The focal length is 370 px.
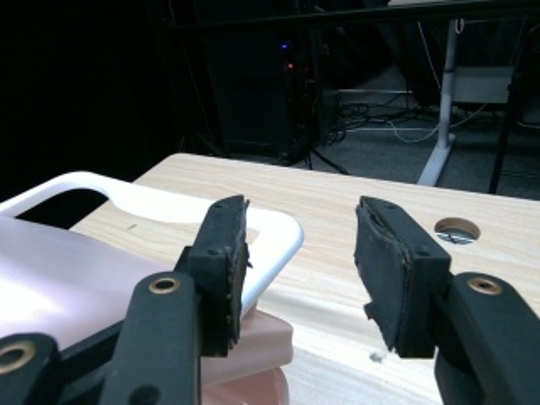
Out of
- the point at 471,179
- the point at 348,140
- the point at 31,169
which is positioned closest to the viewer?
the point at 31,169

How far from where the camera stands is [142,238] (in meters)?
0.537

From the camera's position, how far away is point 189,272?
0.071m

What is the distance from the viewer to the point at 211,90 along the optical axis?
5.544 feet

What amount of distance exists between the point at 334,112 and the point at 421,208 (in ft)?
5.573

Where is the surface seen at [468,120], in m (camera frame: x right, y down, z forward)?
(1.009, -0.417, 1.857)

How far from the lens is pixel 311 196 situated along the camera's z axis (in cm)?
55.0

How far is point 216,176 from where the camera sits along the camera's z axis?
64.5cm

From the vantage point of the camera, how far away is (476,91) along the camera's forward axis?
1501 millimetres

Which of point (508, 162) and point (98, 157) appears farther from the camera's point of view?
point (508, 162)

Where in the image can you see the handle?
(166,203)

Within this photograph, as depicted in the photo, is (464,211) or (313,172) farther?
(313,172)

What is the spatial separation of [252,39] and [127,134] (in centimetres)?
63.8

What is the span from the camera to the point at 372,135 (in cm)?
198.1

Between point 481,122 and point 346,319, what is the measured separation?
1.897 meters

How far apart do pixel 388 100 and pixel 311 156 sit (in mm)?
707

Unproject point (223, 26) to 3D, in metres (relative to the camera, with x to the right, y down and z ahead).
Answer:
(-0.157, -0.601, 1.243)

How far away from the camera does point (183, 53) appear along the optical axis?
5.002ft
